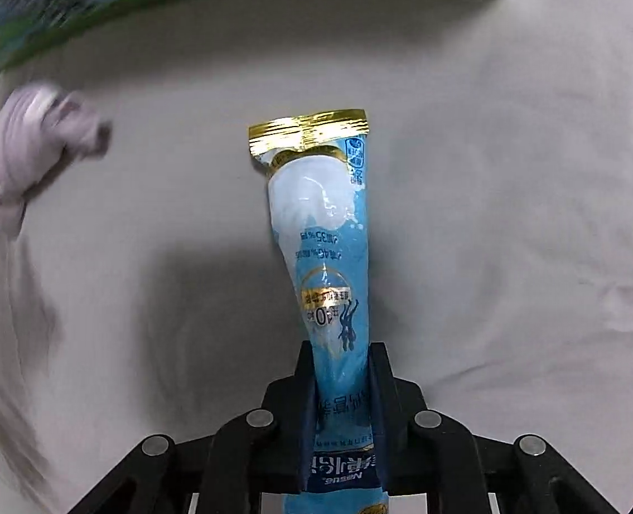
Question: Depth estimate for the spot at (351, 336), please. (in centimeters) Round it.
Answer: About 11 cm.

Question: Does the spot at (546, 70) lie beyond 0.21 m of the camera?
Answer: Nope.

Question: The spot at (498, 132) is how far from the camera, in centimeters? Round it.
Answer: About 13 cm.

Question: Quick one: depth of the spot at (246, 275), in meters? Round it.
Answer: About 0.15 m.

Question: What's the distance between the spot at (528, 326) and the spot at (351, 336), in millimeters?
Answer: About 90 mm.

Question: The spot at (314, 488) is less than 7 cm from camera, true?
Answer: Nope.

